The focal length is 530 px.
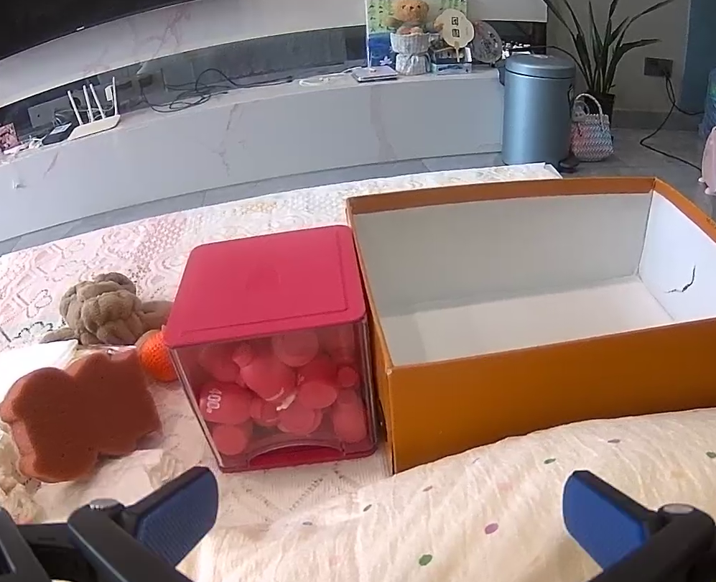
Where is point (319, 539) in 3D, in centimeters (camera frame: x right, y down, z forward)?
(-1.7, 10.3, 20.8)

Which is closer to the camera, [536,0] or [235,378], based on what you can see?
[235,378]

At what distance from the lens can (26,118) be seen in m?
1.780

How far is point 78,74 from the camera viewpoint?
1732mm

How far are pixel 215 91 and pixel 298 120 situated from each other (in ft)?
1.253

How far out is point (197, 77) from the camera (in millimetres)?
1852

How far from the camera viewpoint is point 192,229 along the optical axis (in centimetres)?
66.2

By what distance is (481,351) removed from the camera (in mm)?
417

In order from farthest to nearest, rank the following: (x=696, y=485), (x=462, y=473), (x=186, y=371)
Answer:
(x=186, y=371) > (x=462, y=473) > (x=696, y=485)

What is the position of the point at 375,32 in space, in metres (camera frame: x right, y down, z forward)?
(0.053, -0.958, 1.828)

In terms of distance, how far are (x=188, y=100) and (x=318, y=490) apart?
1.783m

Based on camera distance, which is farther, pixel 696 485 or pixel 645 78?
pixel 645 78

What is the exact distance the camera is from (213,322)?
0.962 ft

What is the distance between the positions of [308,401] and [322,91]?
1.580 meters

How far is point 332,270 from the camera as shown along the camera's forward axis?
32.5cm

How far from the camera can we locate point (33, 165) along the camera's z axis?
1648 mm

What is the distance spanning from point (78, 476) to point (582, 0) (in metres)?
2.296

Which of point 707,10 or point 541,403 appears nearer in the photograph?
point 541,403

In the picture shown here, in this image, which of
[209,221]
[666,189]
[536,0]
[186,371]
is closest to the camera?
[186,371]

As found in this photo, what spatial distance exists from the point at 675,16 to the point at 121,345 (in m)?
2.520

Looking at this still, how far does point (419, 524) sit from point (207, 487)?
10.2 cm

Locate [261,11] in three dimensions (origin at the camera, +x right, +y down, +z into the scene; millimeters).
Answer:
(-360, -1015, 1743)

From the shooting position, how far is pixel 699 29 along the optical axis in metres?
1.893
